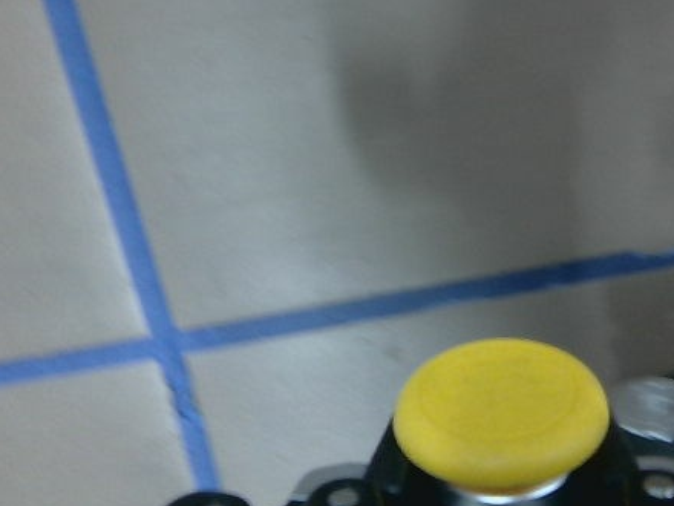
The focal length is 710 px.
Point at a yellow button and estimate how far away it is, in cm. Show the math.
Location: (498, 414)
Opposite edges: (394, 416), (608, 416)
Size in pixels = 608 - 394 = 214 px
Physical size ≈ 3.8 cm
Distance = focal length × physical size / size in pixels = 710 × 3.8 / 214 = 12.6 cm
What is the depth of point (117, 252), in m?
0.251
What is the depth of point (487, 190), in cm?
25.3
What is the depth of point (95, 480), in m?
0.278
